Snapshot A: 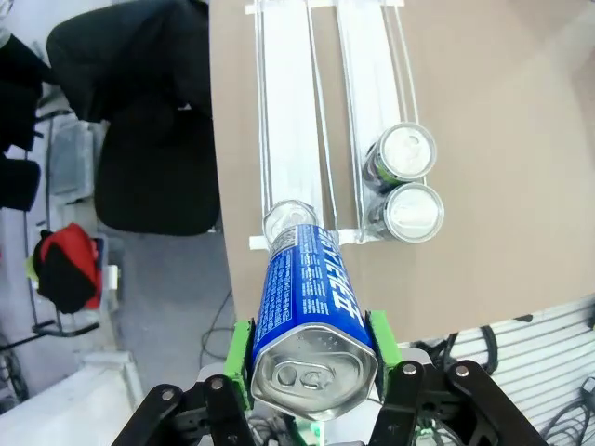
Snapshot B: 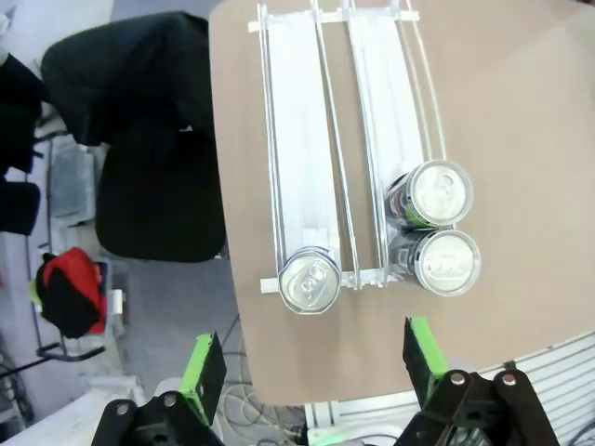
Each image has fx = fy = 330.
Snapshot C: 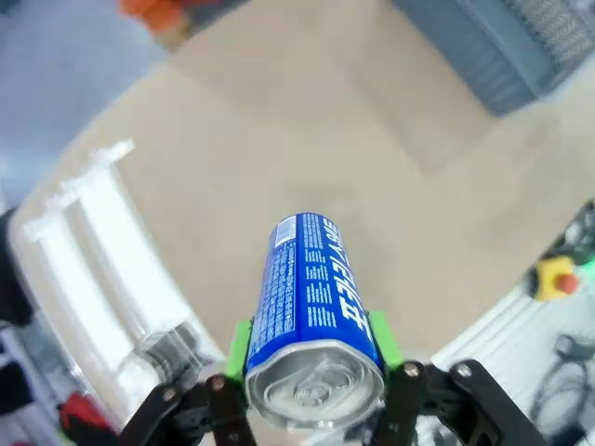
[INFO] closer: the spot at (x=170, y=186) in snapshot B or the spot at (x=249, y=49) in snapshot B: the spot at (x=249, y=49) in snapshot B
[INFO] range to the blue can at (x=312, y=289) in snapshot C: 13.1 cm
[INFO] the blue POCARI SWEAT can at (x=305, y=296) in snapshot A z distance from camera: 13.4 cm
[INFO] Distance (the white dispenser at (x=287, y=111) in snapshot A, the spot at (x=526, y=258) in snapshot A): 41.3 cm
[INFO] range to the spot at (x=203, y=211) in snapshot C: 43.7 cm
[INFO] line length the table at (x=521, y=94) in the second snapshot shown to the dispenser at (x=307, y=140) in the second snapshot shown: 33.1 cm
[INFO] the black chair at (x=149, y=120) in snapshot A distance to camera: 93.9 cm
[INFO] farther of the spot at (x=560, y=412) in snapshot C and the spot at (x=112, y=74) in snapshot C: the spot at (x=112, y=74) in snapshot C
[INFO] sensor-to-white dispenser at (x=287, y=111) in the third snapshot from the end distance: 43.9 cm
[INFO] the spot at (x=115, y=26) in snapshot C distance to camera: 123.6 cm
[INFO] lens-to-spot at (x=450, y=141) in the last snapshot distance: 42.7 cm
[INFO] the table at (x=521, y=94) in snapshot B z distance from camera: 39.2 cm
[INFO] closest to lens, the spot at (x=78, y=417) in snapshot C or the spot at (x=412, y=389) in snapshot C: the spot at (x=412, y=389) in snapshot C
